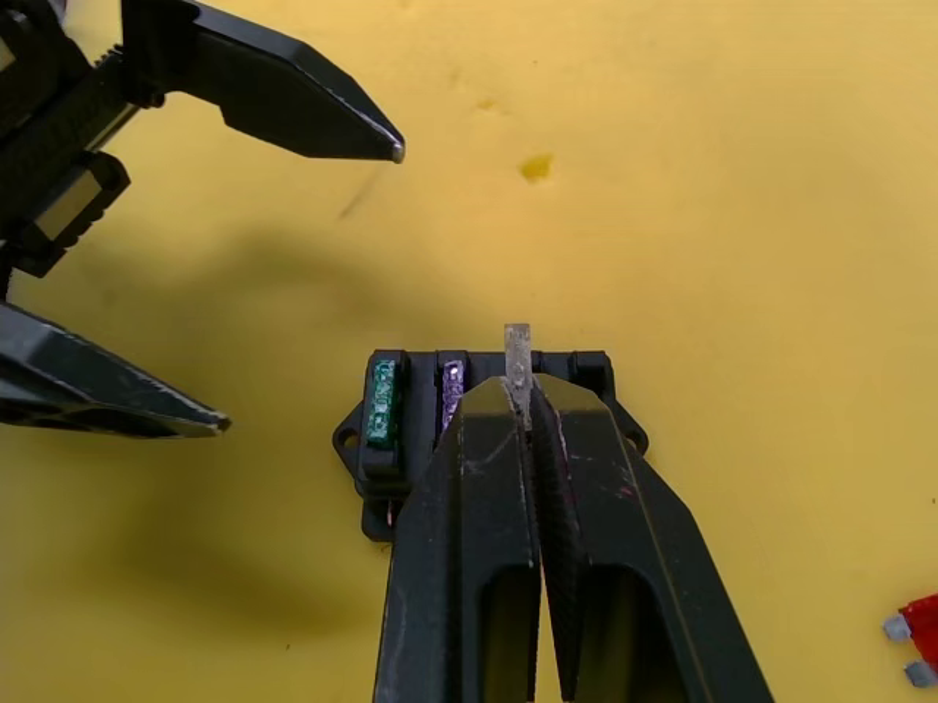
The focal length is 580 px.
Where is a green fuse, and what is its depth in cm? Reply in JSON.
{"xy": [378, 435], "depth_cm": 13.2}
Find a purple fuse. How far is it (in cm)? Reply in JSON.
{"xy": [455, 369], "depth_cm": 14.1}
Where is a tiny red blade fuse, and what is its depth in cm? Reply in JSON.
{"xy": [916, 621], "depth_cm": 13.6}
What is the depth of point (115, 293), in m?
0.185
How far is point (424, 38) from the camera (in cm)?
23.3
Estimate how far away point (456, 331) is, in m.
0.177
